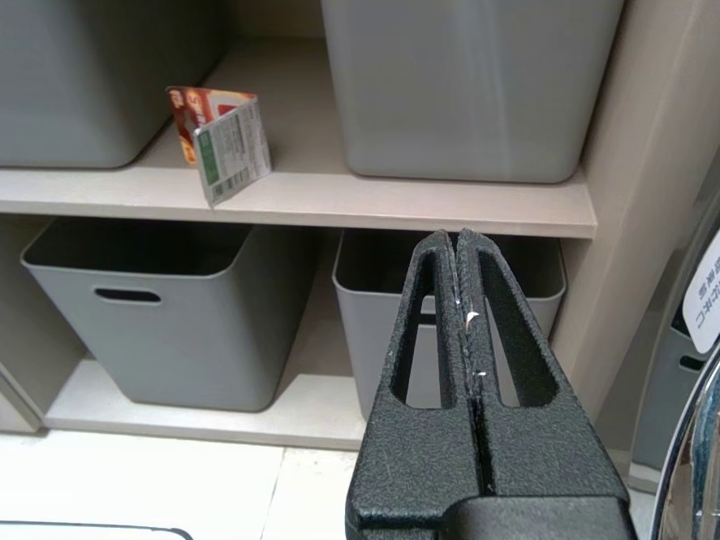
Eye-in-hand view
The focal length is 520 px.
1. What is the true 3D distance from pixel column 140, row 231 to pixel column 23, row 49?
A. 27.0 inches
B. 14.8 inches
B
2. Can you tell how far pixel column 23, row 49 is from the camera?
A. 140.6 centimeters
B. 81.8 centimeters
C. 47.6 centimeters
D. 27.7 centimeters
C
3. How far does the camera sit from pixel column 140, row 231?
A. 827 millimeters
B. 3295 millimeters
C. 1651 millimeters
A
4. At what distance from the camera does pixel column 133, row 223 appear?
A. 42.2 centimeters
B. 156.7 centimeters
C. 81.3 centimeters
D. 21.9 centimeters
C
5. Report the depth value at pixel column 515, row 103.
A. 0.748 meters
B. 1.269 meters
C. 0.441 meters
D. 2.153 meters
C
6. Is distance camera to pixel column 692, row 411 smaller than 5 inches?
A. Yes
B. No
B
